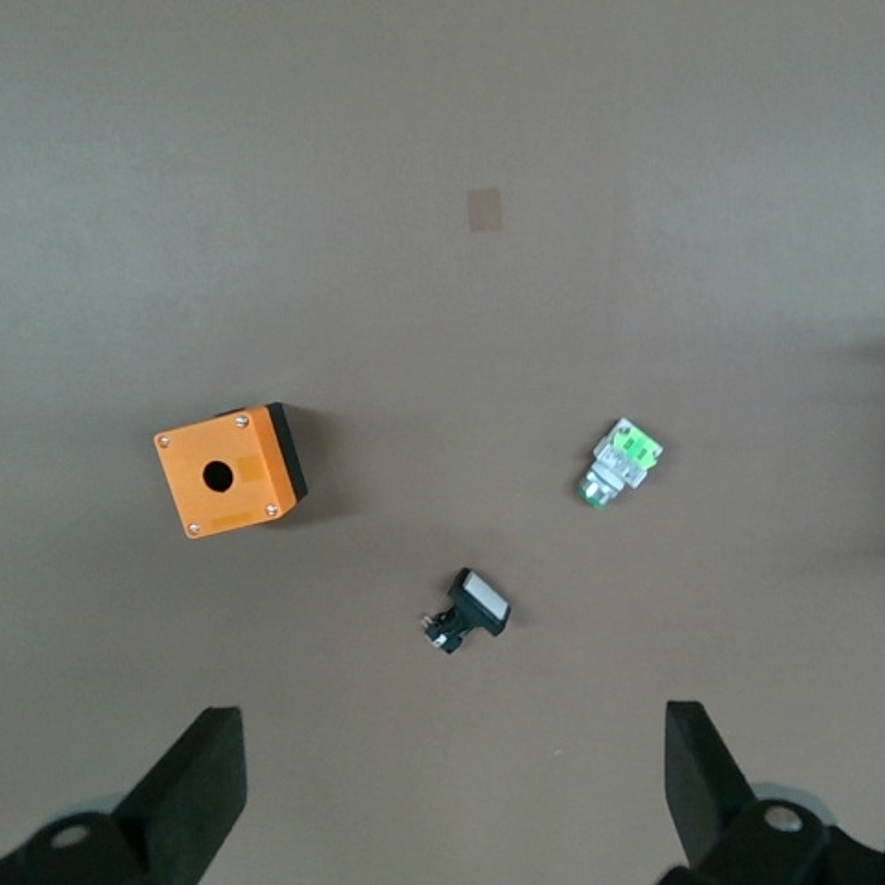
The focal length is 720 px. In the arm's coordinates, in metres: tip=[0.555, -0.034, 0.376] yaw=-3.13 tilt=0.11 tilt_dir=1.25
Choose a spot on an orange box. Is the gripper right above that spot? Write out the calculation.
Orange box: at (233, 469)
Where the gripper would land: (508, 434)
Gap right in the image ≈ -0.187 m
Gap up in the image ≈ -0.010 m
Image right, in the arm's axes = (cos(yaw), sin(yaw)) = (cos(-3.13), sin(-3.13)) = (-1.000, -0.012)
Image up, in the arm's axes = (-sin(yaw), cos(yaw)) = (0.012, -1.000)
Move = gap right * image right + gap up * image up = -0.187 * (-1.000, -0.012) + (-0.010) * (0.012, -1.000) = (0.187, 0.012) m
New position = tip + move = (0.555, -0.034) + (0.187, 0.012) = (0.742, -0.022) m
Length of the move = sqrt(0.187^2 + 0.012^2) = 0.187 m
Lined up (within 0.02 m)? 0.187 >= 0.02, so no
